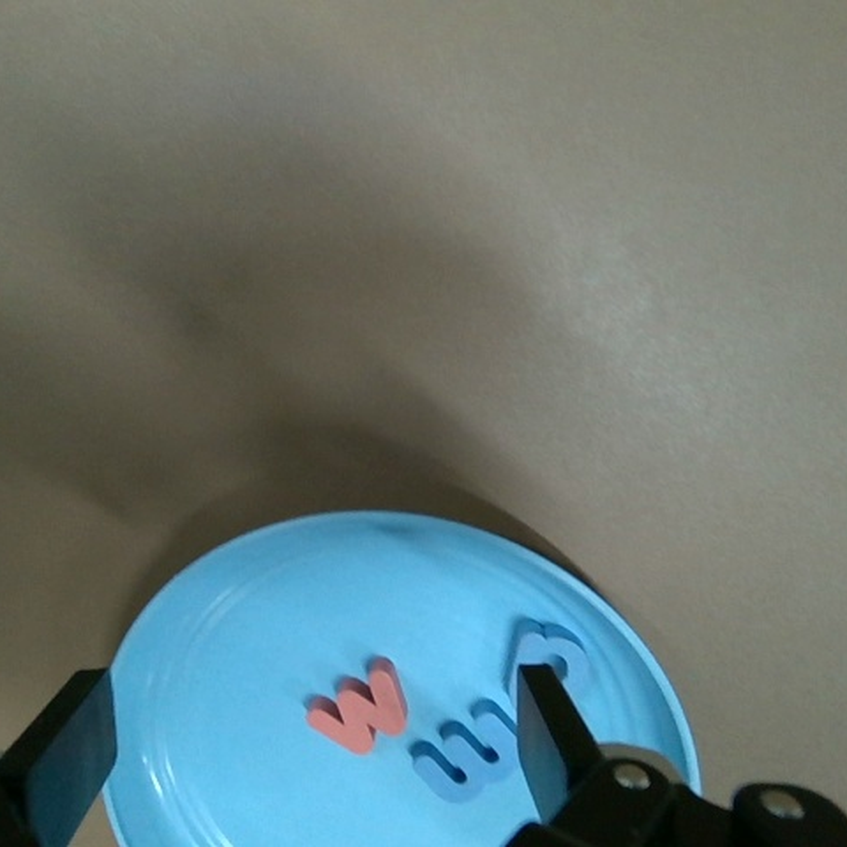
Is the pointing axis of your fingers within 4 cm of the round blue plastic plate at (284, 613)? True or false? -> True.
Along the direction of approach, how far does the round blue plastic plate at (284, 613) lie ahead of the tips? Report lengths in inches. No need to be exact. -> 3
